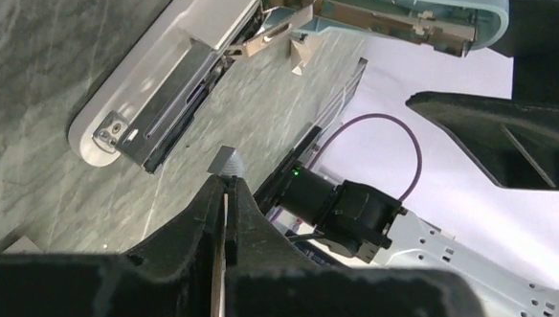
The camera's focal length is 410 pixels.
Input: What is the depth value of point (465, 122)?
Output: Maybe 7.0 in.
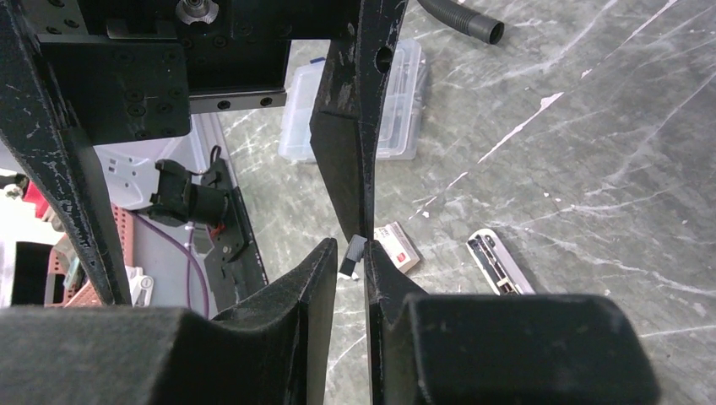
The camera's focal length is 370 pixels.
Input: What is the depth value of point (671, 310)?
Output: Maybe 10.4 in.
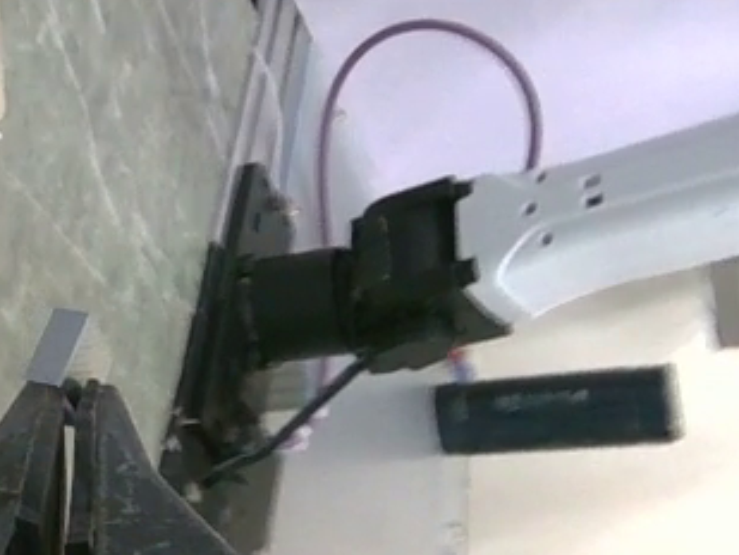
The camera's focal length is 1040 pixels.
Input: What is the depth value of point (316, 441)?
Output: Maybe 28.0 in.
